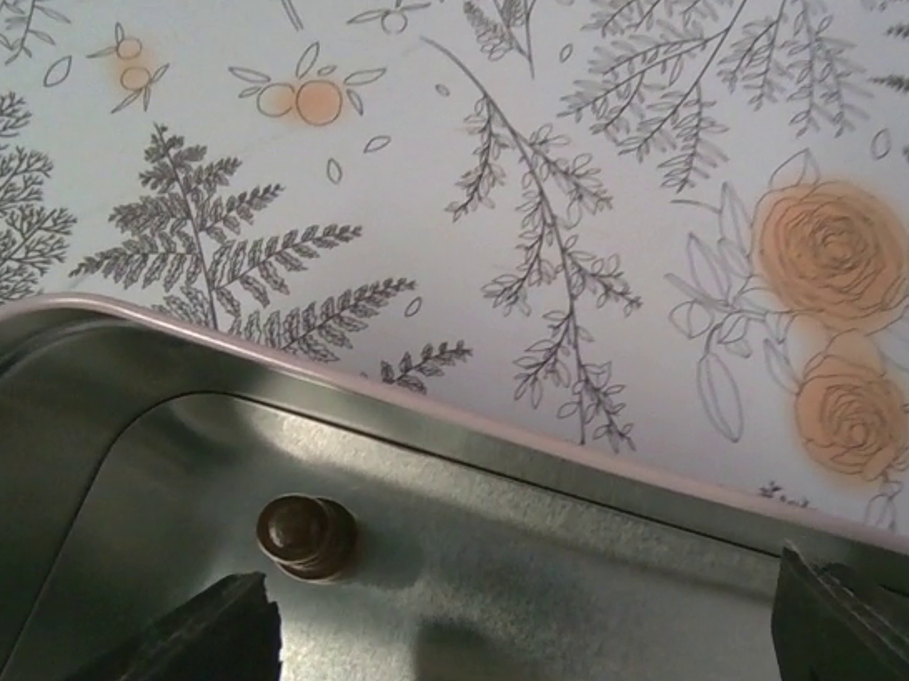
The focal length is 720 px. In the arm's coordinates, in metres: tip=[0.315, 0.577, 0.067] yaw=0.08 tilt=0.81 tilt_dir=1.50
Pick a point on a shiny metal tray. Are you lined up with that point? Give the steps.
Shiny metal tray: at (546, 608)
Going straight down, the gripper lands at: (508, 615)
Offset right in the image ≈ 0.008 m
Offset up in the image ≈ 0.001 m
Image right, in the arm's axes = (cos(yaw), sin(yaw)) = (cos(0.08), sin(0.08)) = (0.997, 0.080)
Image up, in the arm's axes = (-sin(yaw), cos(yaw)) = (-0.080, 0.997)
Move = offset right · image right + offset up · image up = 0.008 · (0.997, 0.080) + 0.001 · (-0.080, 0.997) = (0.008, 0.002) m
Goal = tip + move = (0.315, 0.577) + (0.008, 0.002) = (0.323, 0.579) m
Distance to move = √(0.008² + 0.002²) = 0.008 m
Lined up (within 0.02 m)? 0.008 < 0.02, so yes
